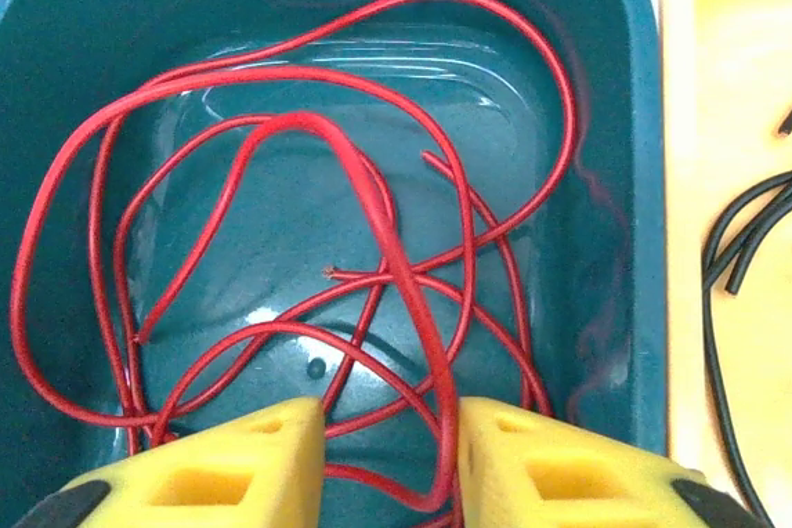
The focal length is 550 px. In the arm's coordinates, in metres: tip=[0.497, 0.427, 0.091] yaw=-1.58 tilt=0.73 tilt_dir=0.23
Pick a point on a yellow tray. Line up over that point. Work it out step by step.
Yellow tray: pixel (747, 20)
Where the gripper would land: (436, 397)
Gap right in the image: about 0.098 m
Gap up in the image: about 0.110 m
Image right, in the arm's axes = (cos(yaw), sin(yaw)) = (cos(-1.58), sin(-1.58)) = (-0.009, -1.000)
Image up, in the arm's axes = (-sin(yaw), cos(yaw)) = (1.000, -0.009)
Move = gap right * image right + gap up * image up = 0.098 * (-0.009, -1.000) + 0.110 * (1.000, -0.009) = (0.109, -0.099) m
New position = tip + move = (0.497, 0.427) + (0.109, -0.099) = (0.606, 0.328) m
Distance to move = sqrt(0.109^2 + (-0.099)^2) = 0.147 m
Already lined up (within 0.02 m)? 0.147 >= 0.02, so no
